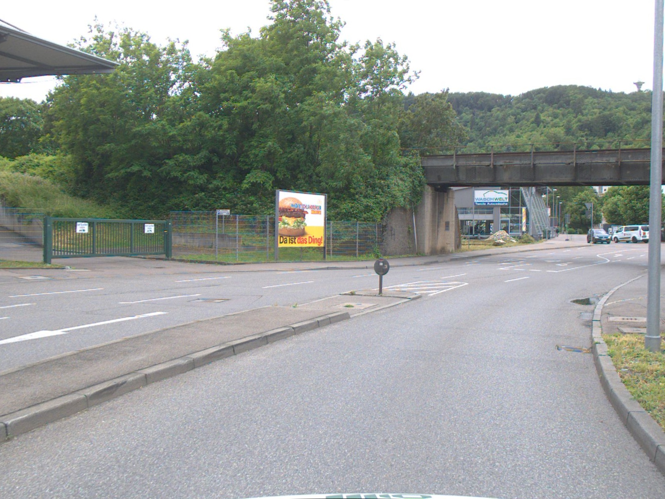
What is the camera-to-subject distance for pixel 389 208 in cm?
4013

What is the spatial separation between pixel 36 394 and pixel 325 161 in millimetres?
35202

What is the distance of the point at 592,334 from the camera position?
11.6m

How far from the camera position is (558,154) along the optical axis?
40010 millimetres

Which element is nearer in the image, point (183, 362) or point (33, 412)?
point (33, 412)

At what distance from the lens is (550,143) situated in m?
39.4

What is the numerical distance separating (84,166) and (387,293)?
38602 mm

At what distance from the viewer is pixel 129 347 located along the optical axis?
8.29m

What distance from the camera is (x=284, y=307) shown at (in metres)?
13.3

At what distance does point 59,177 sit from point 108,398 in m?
49.6

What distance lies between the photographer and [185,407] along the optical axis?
613 centimetres

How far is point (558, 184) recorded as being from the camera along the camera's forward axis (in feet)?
142

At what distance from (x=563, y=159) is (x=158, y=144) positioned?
957 inches

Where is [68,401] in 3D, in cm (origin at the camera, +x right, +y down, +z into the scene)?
(-223, 122, 571)

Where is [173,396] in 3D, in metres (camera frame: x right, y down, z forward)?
(-1.53, 1.35, 6.50)

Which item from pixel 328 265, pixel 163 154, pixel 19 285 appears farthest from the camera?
pixel 163 154

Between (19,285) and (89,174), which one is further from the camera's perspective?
(89,174)

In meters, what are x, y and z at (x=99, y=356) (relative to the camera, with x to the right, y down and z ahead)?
(-2.65, 1.17, 7.71)

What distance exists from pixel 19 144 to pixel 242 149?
45.1m

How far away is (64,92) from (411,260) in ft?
82.2

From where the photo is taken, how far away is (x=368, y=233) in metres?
39.3

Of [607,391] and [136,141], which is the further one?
[136,141]

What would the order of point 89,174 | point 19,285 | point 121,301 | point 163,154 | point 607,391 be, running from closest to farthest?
point 607,391
point 121,301
point 19,285
point 163,154
point 89,174
